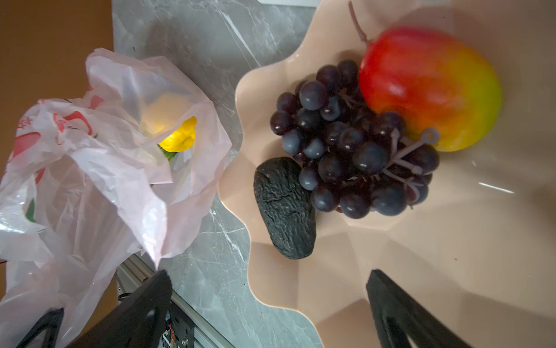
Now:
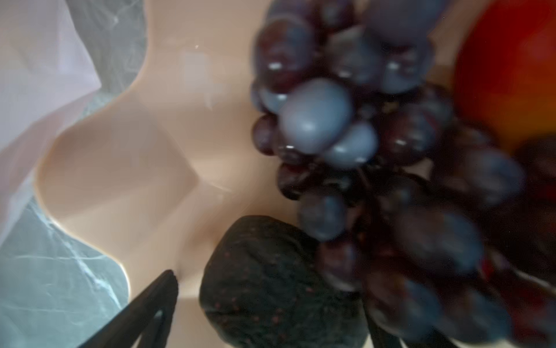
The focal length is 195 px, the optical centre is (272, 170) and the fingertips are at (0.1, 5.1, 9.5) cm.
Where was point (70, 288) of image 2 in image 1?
[222, 249]
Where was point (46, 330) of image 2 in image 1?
[213, 274]
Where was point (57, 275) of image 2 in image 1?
[216, 242]
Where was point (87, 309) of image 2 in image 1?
[229, 262]
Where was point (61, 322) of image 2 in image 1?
[219, 270]
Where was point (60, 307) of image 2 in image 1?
[218, 260]
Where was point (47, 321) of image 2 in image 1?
[213, 268]
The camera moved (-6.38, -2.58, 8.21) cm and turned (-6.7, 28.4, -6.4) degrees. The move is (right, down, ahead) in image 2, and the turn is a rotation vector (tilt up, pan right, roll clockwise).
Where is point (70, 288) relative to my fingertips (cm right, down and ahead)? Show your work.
In image 1: (222, 249)
Lens distortion: small
Corrected for the turn = (222, 249) rotated by (6.7, -28.4, 6.4) degrees = (87, 230)
Shift in y = 230 - 288 = -58 px
Pixels from centre = 230 - 170 = 60 px
Depth = (focal length · move down - pixels from centre · move ahead) / shift = (195 · (-2.58) - 60 · 8.21) / (-58) = (-503.1 - 492.6) / (-58) = -995.7 / (-58) = 17.2 cm
Right of the camera ≈ -17.8 cm
Down from the camera ≈ 9.8 cm
From the fingertips = (right, down, depth) - fingertips = (-17.8, 9.8, 17.2) - (0.1, 5.1, 9.5) = (-17.9, 4.7, 7.7) cm
Would the fingertips close on that exact spot? no
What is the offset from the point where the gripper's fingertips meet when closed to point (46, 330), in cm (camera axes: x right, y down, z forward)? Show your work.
In image 1: (213, 274)
Lens distortion: small
Corrected for the turn = (213, 274) rotated by (6.7, -28.4, 6.4) degrees = (69, 262)
Shift in y = 262 - 330 = -68 px
Pixels from centre = 262 - 170 = 92 px
Depth = (focal length · move down - pixels from centre · move ahead) / shift = (195 · (-2.58) - 92 · 8.21) / (-68) = (-503.1 - 755.32) / (-68) = -1258.42 / (-68) = 18.5 cm
Right of the camera ≈ -21.4 cm
Down from the camera ≈ 14.2 cm
From the fingertips = (right, down, depth) - fingertips = (-21.4, 14.2, 18.5) - (0.1, 5.1, 9.5) = (-21.5, 9.1, 9.0) cm
Would the fingertips close on that exact spot? no
